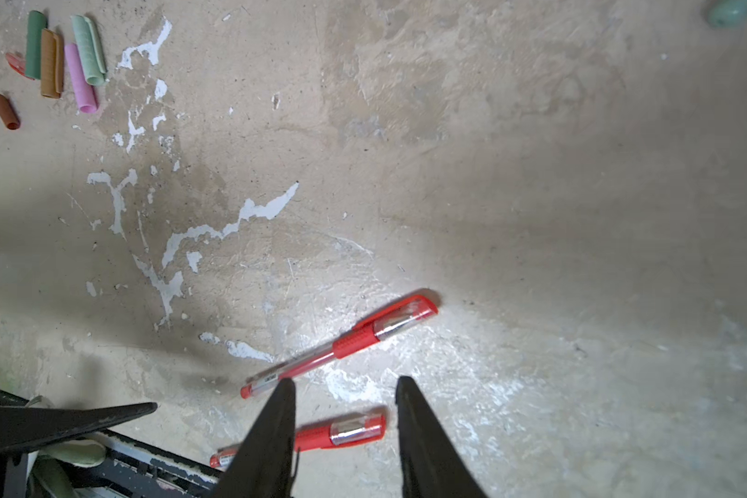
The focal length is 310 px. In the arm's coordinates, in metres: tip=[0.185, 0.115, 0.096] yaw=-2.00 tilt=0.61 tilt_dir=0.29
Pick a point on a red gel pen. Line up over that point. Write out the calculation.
Red gel pen: pixel (413, 309)
Where the gripper would land: (407, 316)
Offset right in the picture ≈ 0.003 m
Offset up in the picture ≈ 0.003 m
Picture right, in the arm's axes = (cos(yaw), sin(yaw)) = (cos(-2.00), sin(-2.00)) = (-0.416, -0.909)
Picture up, in the arm's axes = (-sin(yaw), cos(yaw)) = (0.909, -0.416)
Move = offset right × picture right + offset up × picture up = 0.003 × (-0.416, -0.909) + 0.003 × (0.909, -0.416) = (0.001, -0.004) m
Target = tip + move = (0.185, 0.115) + (0.001, -0.004) = (0.186, 0.111) m
Length of the move = √(0.001² + (-0.004)²) = 0.004 m
Lined up before the move (within 0.02 m)? 0.004 < 0.02, so yes
